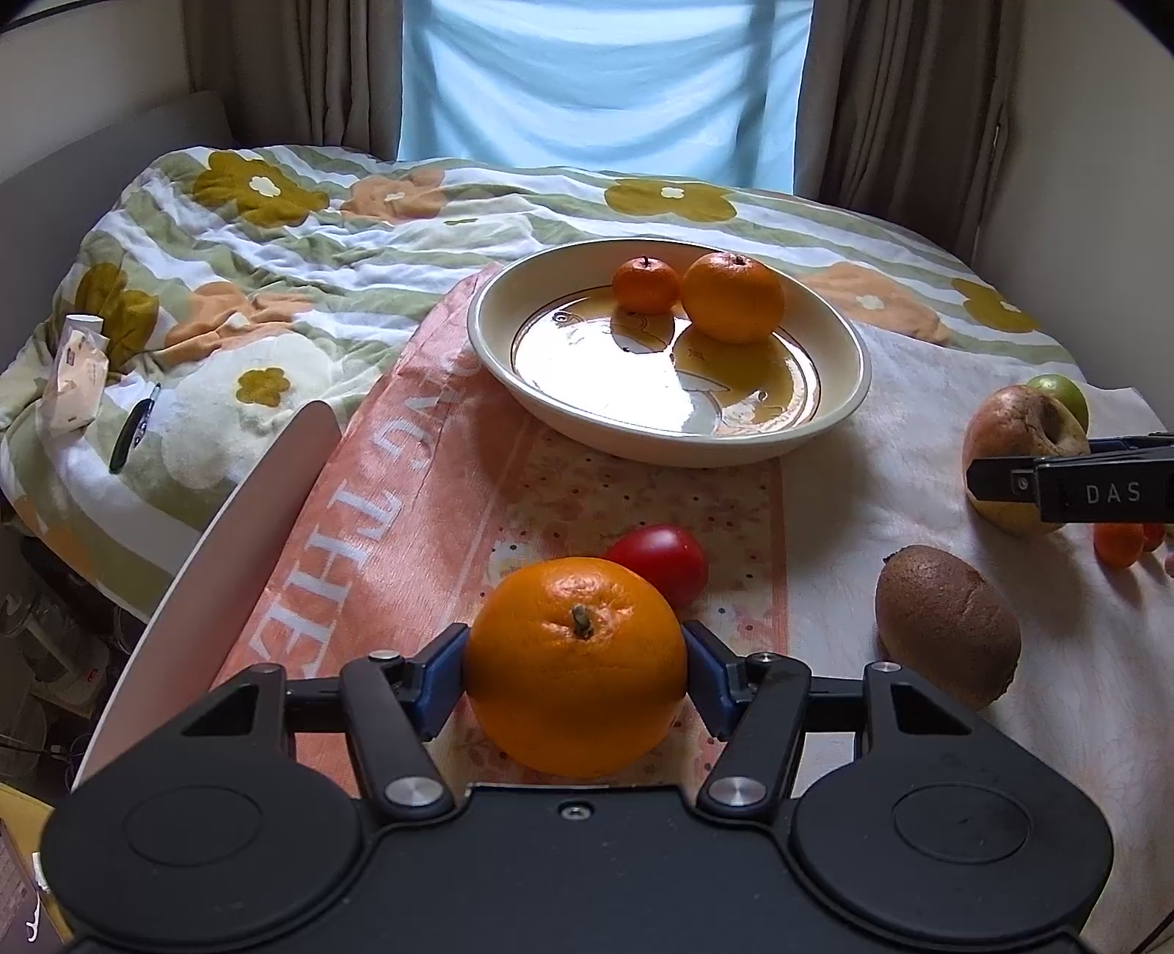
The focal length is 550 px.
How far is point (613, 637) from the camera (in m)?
0.119
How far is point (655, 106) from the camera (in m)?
1.182
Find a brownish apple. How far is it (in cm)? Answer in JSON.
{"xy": [1017, 422], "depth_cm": 17.9}
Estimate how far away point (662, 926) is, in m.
0.041
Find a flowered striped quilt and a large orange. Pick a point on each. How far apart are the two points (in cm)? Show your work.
Flowered striped quilt: at (263, 282), depth ≈ 76.5 cm
Large orange: at (577, 650), depth ≈ 11.7 cm
Offset across the image ≈ 67.9 cm
Depth offset = 76.5 - 11.7 = 64.8 cm
Total distance = √(offset across the image² + depth offset²) = √(67.9² + 64.8²) = 93.9 cm
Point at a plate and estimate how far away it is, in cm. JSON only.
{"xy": [650, 389], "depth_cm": 25.6}
